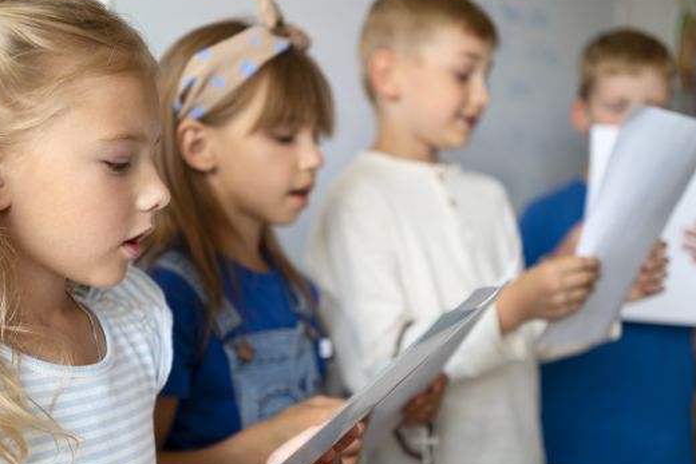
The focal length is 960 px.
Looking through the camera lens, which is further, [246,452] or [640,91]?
[640,91]

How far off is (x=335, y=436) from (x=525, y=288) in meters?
0.63

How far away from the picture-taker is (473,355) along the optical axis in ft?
4.15

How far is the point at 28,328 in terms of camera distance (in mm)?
749

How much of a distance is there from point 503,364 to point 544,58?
3.39 feet

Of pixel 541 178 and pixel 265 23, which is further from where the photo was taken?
pixel 541 178

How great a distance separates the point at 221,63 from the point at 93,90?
1.35 feet

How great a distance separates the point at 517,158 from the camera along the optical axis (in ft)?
6.94

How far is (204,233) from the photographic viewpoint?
1.10m

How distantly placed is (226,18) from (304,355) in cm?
53

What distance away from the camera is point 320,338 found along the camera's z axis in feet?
3.88

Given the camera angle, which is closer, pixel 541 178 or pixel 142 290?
pixel 142 290

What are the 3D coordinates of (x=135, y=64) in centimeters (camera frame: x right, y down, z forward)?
(-17, -13, 76)

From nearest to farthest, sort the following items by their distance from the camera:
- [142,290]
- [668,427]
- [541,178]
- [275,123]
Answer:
[142,290], [275,123], [668,427], [541,178]

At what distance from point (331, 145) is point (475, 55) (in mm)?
312

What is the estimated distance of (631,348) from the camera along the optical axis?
164 cm

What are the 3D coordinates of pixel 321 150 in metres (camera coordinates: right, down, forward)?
(-0.04, -0.14, 1.61)

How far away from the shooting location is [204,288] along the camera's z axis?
1043 mm

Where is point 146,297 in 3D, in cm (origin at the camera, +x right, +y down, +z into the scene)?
(-19, 6, 90)

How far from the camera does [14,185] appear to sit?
725mm

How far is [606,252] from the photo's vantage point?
1.27m

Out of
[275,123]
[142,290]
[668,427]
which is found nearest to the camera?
[142,290]

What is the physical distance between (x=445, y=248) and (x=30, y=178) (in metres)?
0.75
